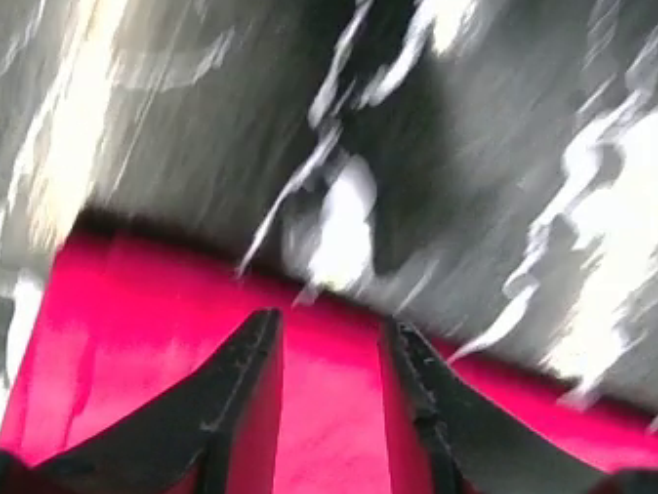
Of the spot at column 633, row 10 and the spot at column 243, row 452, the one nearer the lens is the spot at column 243, row 452.
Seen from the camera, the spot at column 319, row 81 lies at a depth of 5.5 inches.
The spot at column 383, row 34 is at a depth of 5.3 inches.
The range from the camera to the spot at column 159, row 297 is 5.9 inches.
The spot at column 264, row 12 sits 5.2 inches from the camera.
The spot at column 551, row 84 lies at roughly 5.5 inches from the camera.
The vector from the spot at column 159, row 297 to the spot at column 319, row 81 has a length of 2.1 inches.
